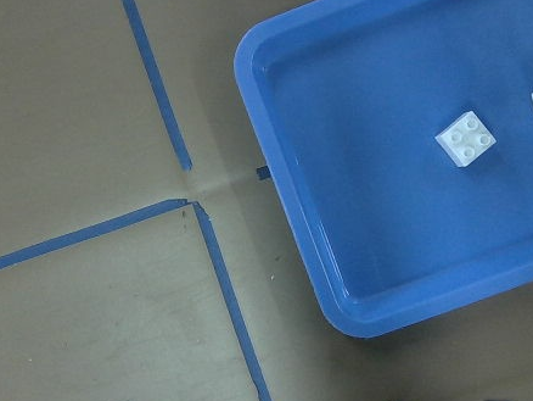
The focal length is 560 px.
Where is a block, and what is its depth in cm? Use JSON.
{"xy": [466, 137], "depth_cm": 45.2}
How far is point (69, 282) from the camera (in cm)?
49.3
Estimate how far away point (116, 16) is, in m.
0.477
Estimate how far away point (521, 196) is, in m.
0.474
